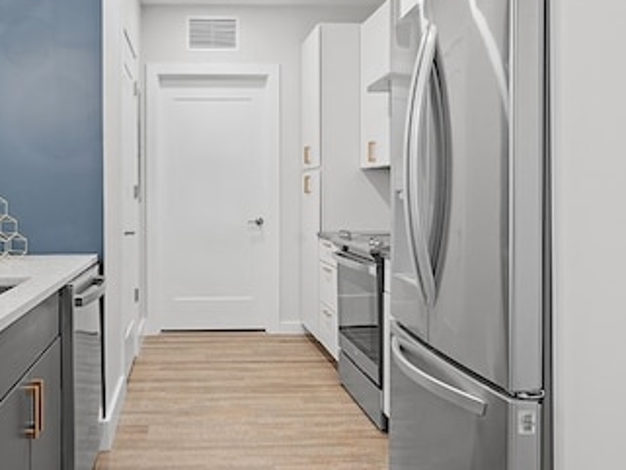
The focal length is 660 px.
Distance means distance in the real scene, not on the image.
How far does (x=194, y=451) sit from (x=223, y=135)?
3.03m

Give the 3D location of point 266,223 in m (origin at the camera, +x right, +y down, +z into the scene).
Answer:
(-0.40, -0.10, 5.44)

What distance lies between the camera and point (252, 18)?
5.29 m

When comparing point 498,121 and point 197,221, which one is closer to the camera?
point 498,121

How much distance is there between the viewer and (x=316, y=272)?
496 centimetres

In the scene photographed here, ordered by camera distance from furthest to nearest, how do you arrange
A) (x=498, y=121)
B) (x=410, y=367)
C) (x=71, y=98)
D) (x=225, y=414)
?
(x=225, y=414), (x=71, y=98), (x=410, y=367), (x=498, y=121)

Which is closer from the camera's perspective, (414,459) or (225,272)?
(414,459)

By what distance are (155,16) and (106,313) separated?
310 cm

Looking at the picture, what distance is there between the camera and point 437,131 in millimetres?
1807

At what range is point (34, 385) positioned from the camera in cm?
170

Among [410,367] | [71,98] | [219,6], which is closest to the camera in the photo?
[410,367]

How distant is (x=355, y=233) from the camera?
4692 mm

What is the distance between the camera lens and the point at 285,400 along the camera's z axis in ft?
12.2

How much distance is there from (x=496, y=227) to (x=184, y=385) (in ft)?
9.24

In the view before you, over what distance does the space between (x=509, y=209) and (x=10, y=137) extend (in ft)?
6.99

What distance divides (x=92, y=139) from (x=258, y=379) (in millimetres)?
1983

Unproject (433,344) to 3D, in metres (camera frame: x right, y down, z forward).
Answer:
(0.32, 0.29, 1.90)

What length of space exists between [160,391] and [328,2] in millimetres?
3295

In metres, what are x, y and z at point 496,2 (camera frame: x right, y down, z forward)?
(0.40, -0.52, 1.52)

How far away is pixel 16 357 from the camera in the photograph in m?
1.55

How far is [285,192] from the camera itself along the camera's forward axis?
17.8 feet

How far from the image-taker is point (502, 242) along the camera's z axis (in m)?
1.53

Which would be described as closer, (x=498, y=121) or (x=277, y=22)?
(x=498, y=121)
